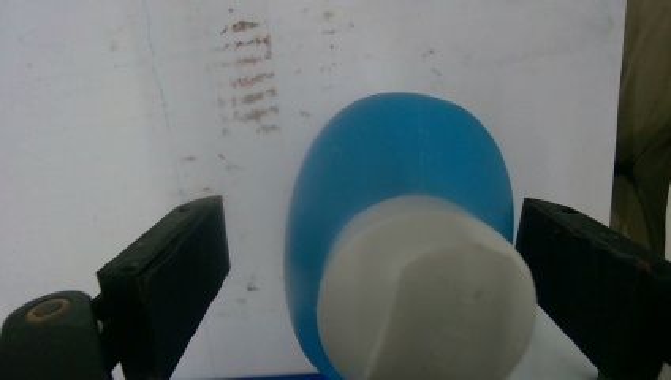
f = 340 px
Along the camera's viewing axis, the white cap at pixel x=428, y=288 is 0.038 meters out.
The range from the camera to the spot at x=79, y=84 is 0.230 meters.
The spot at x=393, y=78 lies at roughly 0.226 meters from the camera.
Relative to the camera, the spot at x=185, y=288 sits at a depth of 0.076 meters.
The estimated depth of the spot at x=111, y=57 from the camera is 0.226 meters.
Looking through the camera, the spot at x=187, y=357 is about 0.267 meters away.
